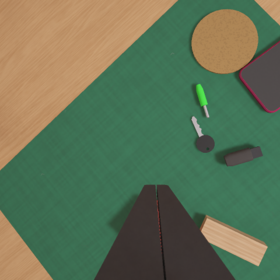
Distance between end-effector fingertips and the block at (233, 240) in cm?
23.2 centimeters.
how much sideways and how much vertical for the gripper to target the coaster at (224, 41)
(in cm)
Right by 10.5 centimeters, then up by 7.1 centimeters.
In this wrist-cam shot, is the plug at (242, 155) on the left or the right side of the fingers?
Right.
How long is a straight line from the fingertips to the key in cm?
21.1 centimeters.
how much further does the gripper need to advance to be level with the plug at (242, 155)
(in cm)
16.2 centimeters.
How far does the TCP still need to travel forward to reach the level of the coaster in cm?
24.0 centimeters.
